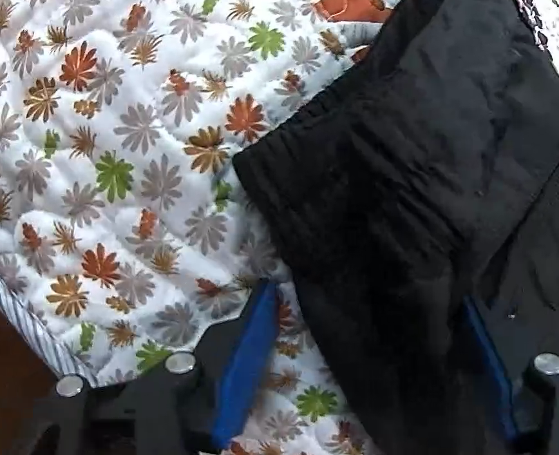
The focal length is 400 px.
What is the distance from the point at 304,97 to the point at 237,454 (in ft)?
0.41

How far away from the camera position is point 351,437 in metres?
0.13

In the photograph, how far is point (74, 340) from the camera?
0.334 ft

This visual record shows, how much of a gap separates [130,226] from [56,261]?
0.03m

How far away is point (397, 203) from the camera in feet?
0.34

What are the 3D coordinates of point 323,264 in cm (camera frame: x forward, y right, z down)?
(11.8, 1.3, 1.1)

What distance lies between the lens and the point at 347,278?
117 mm

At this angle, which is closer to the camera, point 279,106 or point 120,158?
point 120,158

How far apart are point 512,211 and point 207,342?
0.10 m

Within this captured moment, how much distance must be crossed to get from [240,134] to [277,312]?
0.06 metres

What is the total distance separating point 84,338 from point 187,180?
2.23 inches

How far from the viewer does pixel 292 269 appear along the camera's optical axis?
0.12 metres

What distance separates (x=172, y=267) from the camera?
0.11 m

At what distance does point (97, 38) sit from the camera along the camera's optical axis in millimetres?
104

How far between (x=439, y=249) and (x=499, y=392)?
0.153 ft

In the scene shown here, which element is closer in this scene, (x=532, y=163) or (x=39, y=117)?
(x=39, y=117)

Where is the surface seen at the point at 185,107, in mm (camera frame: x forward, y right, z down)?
(116, -30, -36)

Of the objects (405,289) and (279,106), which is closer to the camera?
(405,289)

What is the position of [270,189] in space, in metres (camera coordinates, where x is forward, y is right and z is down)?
(0.117, -0.003, -0.011)

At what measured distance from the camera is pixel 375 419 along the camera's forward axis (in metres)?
0.12

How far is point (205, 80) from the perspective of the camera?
0.12 m
